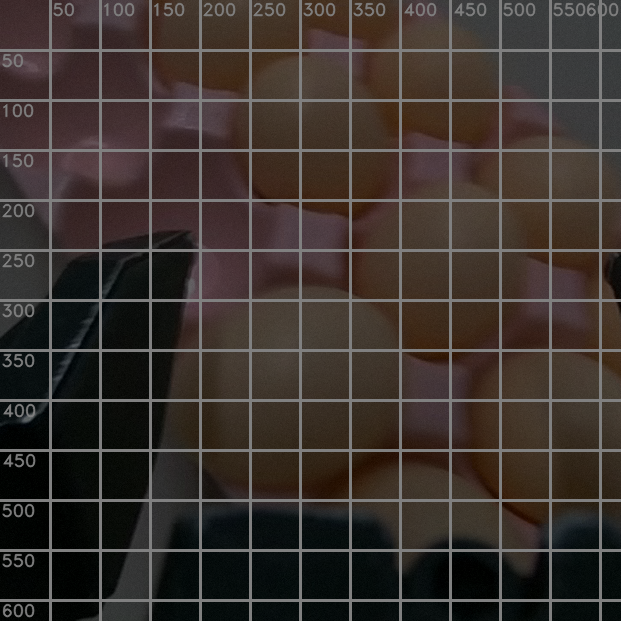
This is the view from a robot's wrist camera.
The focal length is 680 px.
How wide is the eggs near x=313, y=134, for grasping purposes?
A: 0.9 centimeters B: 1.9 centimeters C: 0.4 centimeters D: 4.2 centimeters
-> D
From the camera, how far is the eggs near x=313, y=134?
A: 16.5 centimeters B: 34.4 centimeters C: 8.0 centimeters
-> A
